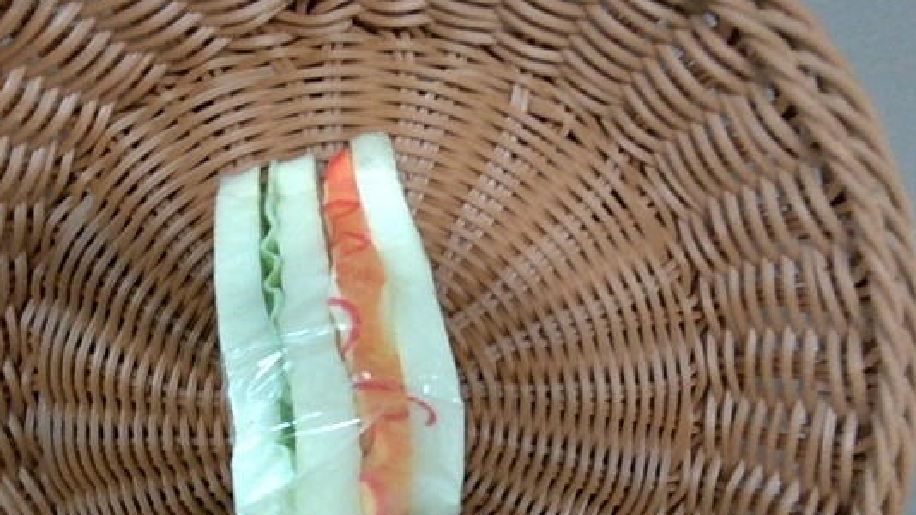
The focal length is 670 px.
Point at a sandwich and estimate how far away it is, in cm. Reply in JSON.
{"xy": [349, 407], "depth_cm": 13.0}
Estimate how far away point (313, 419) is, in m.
0.13
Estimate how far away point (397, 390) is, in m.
0.13
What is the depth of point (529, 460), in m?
0.21
